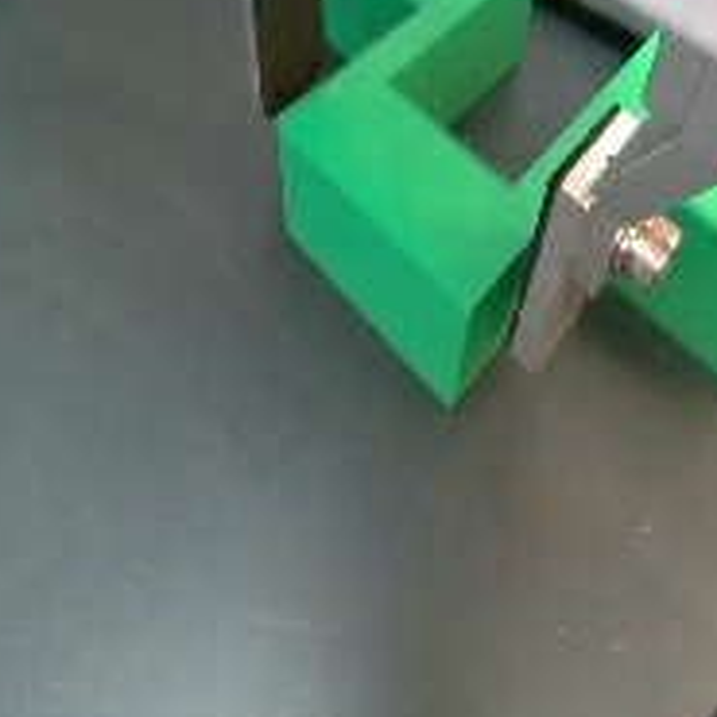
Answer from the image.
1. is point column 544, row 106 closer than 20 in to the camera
Yes
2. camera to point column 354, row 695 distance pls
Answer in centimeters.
12.1 cm
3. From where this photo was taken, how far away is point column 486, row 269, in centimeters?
12.8 cm
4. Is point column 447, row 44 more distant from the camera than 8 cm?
Yes
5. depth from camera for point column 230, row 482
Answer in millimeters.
139 mm
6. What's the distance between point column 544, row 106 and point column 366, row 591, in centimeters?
13.4 cm
